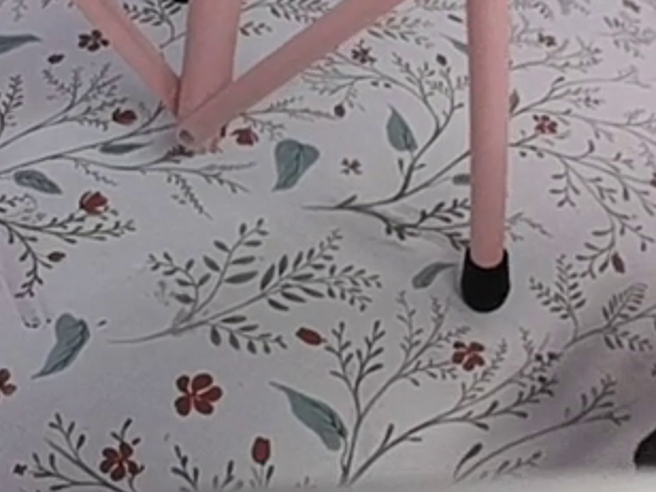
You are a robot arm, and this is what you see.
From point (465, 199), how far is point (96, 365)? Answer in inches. roughly 7.1 in
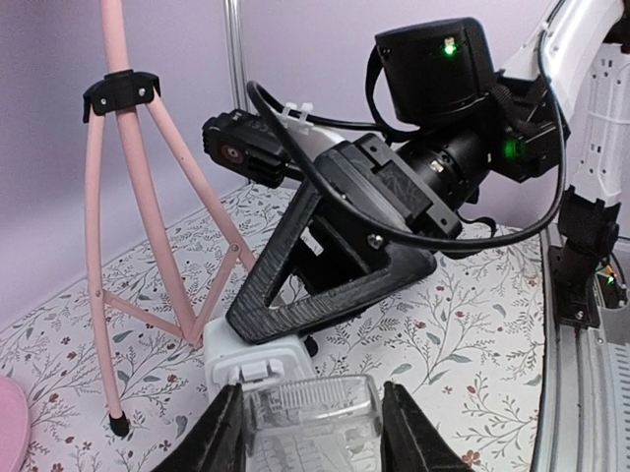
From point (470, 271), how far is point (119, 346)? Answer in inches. roughly 20.0 in
